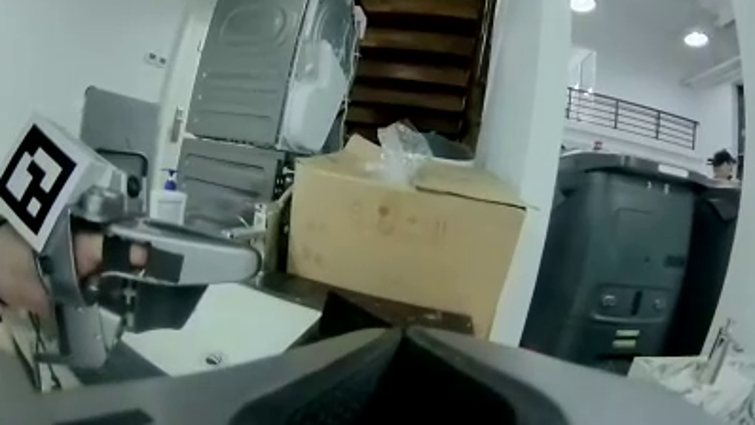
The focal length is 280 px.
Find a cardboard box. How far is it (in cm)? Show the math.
Position in the image: (437, 241)
Endpoints: (295, 191), (509, 262)
Size in the image = √((509 - 295)² + (262 - 191)²) = 225 px
True size ≈ 50.5 cm
Distance from the camera = focal length · true size / size in the image = 280 · 50.5 / 225 = 62.8 cm
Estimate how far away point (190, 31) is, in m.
2.133
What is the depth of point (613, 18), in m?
3.287
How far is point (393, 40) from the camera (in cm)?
198.4
